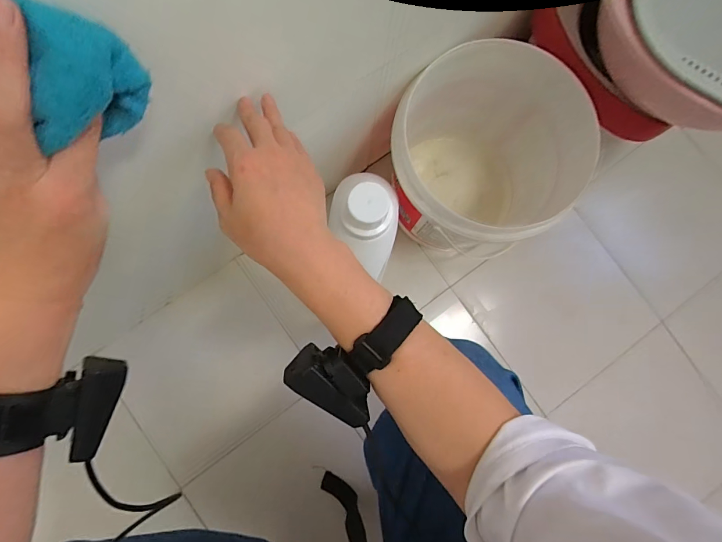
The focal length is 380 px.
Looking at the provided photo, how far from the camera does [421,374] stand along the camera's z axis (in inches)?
10.50

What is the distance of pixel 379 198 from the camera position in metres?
0.394

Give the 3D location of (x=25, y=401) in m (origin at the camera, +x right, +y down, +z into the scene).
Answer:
(-0.208, 0.081, 0.234)

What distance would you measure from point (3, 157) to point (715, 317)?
4.862 feet

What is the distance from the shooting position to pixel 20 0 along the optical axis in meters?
0.171

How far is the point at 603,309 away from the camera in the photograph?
2.417 feet

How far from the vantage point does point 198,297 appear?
0.690 m

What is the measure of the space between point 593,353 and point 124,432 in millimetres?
873

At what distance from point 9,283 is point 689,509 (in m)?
0.404

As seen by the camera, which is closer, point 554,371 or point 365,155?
point 365,155

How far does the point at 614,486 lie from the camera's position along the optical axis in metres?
0.220

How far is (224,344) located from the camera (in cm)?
70.0

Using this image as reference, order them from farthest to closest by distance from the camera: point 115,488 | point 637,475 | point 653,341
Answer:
point 653,341
point 115,488
point 637,475

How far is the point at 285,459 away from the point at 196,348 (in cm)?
25.6

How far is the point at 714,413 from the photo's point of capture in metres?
0.686

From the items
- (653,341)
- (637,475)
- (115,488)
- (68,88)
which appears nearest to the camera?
(68,88)

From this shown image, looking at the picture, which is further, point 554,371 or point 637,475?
point 554,371

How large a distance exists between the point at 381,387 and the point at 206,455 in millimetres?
544

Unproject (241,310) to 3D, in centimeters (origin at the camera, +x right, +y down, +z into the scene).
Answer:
(-22.2, 7.4, 70.2)

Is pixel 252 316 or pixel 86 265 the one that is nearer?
pixel 86 265

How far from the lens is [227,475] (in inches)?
26.20

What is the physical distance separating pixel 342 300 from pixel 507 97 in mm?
509

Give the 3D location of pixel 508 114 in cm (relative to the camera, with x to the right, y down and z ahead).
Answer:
(24.1, -25.5, 61.7)
